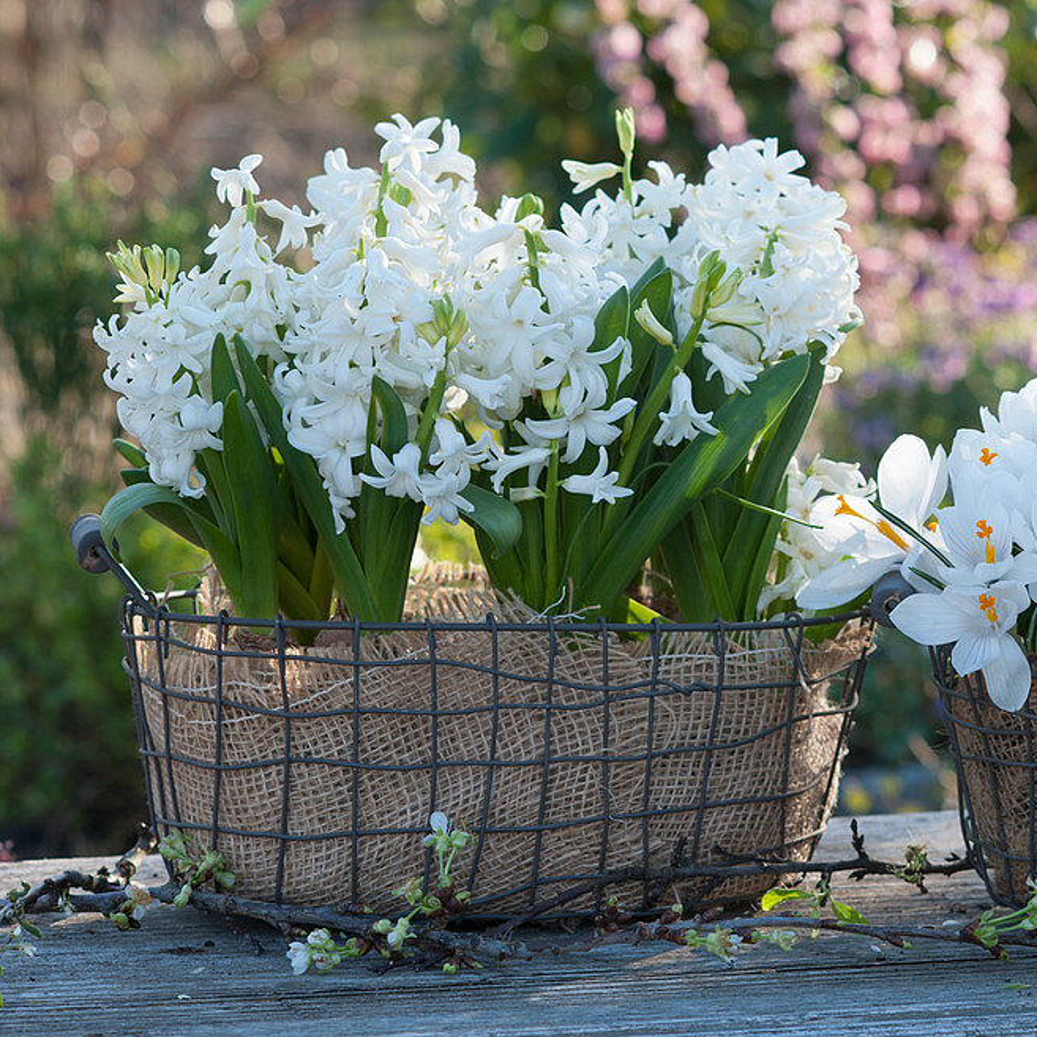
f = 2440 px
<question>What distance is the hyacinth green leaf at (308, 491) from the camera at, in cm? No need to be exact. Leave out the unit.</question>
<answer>82</answer>
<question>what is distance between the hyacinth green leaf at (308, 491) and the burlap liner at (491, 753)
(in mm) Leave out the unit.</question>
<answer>110</answer>
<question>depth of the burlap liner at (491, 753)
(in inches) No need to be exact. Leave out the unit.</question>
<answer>33</answer>
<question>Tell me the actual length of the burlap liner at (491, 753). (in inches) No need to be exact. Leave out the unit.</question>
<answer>10</answer>
